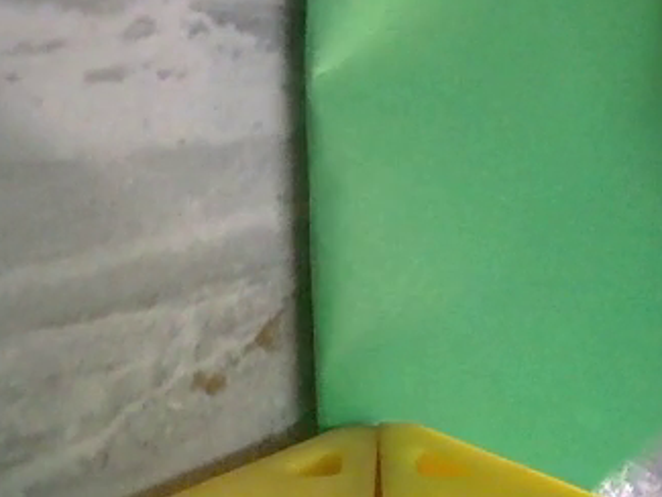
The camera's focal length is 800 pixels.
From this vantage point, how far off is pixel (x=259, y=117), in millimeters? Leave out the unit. 71
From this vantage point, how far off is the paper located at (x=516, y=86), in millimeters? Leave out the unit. 97
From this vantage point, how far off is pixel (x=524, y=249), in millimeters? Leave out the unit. 112
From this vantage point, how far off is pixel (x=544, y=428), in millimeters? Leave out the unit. 137
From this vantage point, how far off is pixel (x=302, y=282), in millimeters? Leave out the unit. 85
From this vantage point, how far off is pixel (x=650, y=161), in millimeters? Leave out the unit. 133
